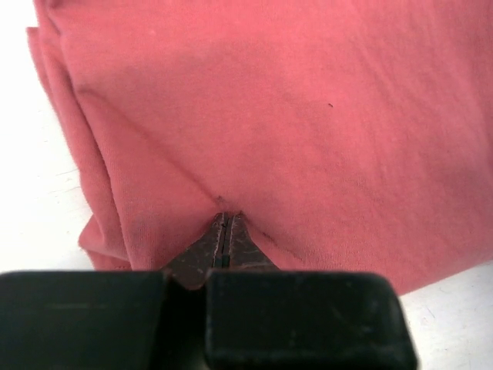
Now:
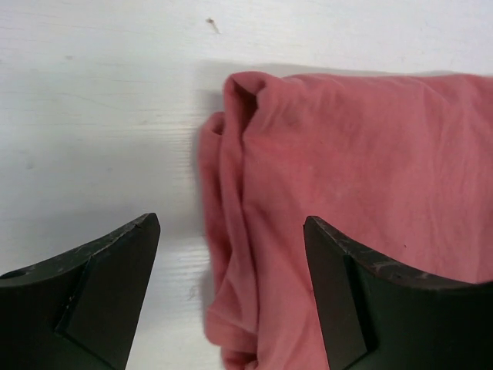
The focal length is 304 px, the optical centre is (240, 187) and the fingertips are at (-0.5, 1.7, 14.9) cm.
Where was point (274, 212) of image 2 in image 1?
[111, 92]
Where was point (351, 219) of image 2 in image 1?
[229, 82]
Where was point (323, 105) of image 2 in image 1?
out of view
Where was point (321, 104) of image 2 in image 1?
out of view
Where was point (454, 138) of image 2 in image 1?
out of view
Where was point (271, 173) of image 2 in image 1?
[95, 46]
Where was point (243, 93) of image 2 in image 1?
out of view
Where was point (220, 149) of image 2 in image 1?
[39, 41]
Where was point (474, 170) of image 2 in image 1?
out of view
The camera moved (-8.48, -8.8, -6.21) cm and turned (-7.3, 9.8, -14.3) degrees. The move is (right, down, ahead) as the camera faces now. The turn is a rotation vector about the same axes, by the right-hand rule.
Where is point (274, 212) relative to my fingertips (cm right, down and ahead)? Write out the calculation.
Match in image 1: (111, 92)
Lens distortion: small
Without the rotation = (111, 92) rotated by (7.3, -9.8, 14.3) degrees = (73, -4)
Shift in y = -4 - 212 = -216 px
Pixels from centre = -4 - 187 = -191 px
Depth = (focal length * move down - pixels from centre * move ahead) / shift = (304 * (-8.8) - (-191) * (-6.21)) / (-216) = (-2675.2 - 1186.11) / (-216) = -3861.31 / (-216) = 17.9 cm
Right of the camera = (x - centre x) * depth / focal length = (274 - 240) * 17.9 / 304 = 2.0 cm
Down from the camera = (y - centre y) * depth / focal length = (212 - 187) * 17.9 / 304 = 1.5 cm
Offset = (right, down, depth) - fingertips = (2.0, 1.5, 17.9) - (-0.5, 1.7, 14.9) = (2.5, -0.2, 3.0) cm
Would closing now pinch that exact spot? no
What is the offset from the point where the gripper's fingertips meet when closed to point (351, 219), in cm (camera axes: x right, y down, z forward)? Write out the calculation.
Match in image 1: (229, 82)
Lens distortion: small
Without the rotation = (229, 82) rotated by (7.3, -9.8, 14.3) degrees = (208, 29)
Shift in y = 29 - 219 = -190 px
Pixels from centre = 29 - 187 = -158 px
Depth = (focal length * move down - pixels from centre * move ahead) / shift = (304 * (-8.8) - (-158) * (-6.21)) / (-190) = (-2675.2 - 981.18) / (-190) = -3656.38 / (-190) = 19.2 cm
Right of the camera = (x - centre x) * depth / focal length = (351 - 240) * 19.2 / 304 = 7.0 cm
Down from the camera = (y - centre y) * depth / focal length = (219 - 187) * 19.2 / 304 = 2.0 cm
Offset = (right, down, depth) - fingertips = (7.0, 2.0, 19.2) - (-0.5, 1.7, 14.9) = (7.5, 0.3, 4.3) cm
Would closing now pinch that exact spot? no
